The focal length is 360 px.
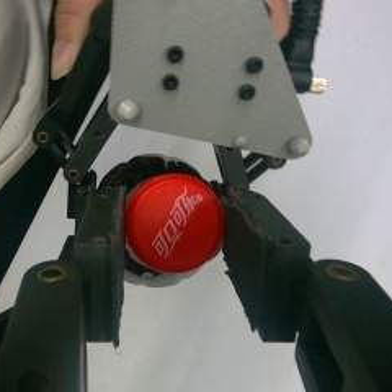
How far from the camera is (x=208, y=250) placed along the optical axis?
100 mm

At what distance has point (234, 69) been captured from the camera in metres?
0.092

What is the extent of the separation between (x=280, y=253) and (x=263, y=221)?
0.038ft

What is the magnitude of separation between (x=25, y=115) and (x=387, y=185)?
35.5 centimetres

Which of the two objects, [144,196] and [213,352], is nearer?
[144,196]

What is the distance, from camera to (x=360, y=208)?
0.361 m

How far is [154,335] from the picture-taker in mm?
313

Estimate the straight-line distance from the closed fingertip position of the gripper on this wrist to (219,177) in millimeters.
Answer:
227

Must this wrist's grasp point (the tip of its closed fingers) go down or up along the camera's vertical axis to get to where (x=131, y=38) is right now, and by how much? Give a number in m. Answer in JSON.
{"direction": "up", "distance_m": 0.045}

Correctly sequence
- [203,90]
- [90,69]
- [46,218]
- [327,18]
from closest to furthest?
[203,90], [90,69], [46,218], [327,18]

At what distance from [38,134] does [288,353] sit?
11.61 inches

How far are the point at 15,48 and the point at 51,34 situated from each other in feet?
0.237

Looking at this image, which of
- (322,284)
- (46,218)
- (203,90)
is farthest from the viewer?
(46,218)

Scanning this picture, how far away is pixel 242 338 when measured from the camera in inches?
12.95

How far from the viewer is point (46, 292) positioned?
0.200 ft

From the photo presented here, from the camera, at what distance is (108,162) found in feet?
1.041

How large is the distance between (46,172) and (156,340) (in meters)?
0.196

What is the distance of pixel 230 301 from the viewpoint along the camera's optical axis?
0.329 m

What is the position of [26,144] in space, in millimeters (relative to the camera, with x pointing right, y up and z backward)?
(-165, 50, -327)

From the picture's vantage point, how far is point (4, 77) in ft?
0.973

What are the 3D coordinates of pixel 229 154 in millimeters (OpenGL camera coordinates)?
(16, 20, -179)

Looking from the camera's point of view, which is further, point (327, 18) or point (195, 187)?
point (327, 18)

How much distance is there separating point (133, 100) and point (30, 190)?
0.293 meters

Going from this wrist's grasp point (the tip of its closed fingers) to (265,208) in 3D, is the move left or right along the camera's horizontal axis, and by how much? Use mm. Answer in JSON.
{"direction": "right", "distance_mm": 25}

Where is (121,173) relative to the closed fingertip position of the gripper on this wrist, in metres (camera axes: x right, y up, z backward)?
(-0.027, 0.017, -0.051)

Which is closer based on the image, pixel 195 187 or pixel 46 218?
pixel 195 187

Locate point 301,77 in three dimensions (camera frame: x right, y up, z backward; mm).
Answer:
(30, 34, -107)
